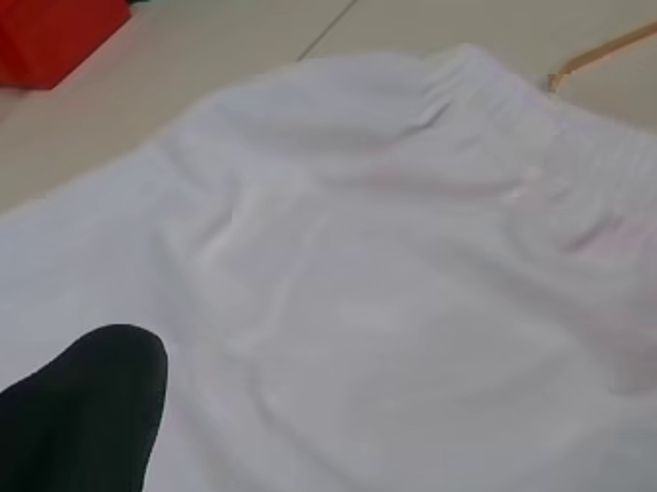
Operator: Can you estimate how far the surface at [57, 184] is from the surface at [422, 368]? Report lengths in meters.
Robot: 0.296
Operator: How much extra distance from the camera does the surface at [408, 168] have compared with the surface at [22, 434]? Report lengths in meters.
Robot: 0.251
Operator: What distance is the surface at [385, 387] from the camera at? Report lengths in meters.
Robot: 0.254
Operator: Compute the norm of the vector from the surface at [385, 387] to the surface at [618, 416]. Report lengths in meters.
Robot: 0.076
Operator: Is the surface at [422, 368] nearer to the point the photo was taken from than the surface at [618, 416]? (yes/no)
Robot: no
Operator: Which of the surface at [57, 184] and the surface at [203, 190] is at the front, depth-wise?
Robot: surface at [203, 190]
